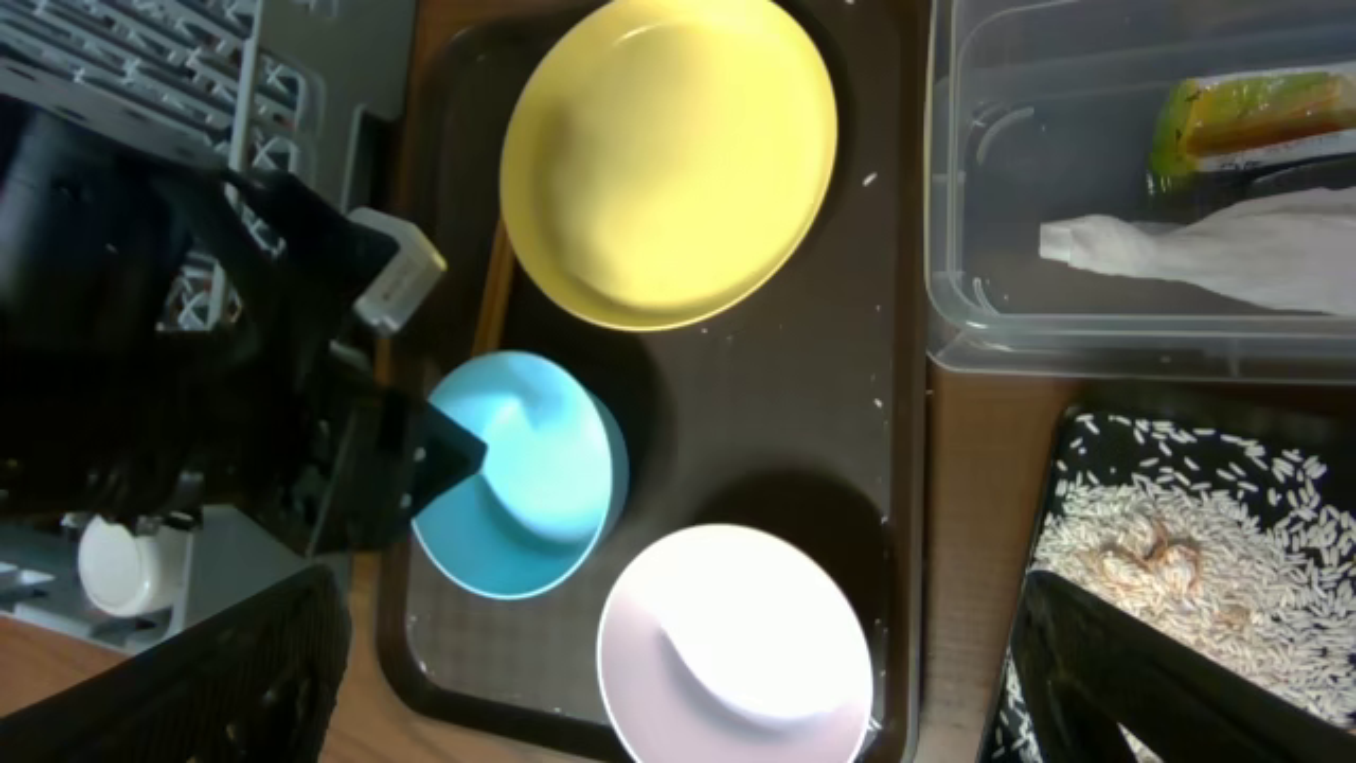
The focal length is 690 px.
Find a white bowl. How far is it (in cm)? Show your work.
Position in the image: (732, 643)
Edges: (598, 644), (865, 644)
Size in the image = 865 − 598 = 267 px
Real size ≈ 11.7 cm
Depth = focal length × real size ÷ size in the image = 690 × 11.7 ÷ 267 = 30.2 cm
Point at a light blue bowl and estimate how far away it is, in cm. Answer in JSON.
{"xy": [511, 530], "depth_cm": 37.8}
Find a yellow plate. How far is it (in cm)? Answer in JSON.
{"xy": [670, 145], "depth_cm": 36.6}
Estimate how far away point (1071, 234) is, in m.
0.280
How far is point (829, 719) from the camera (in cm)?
29.1
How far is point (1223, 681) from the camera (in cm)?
6.4
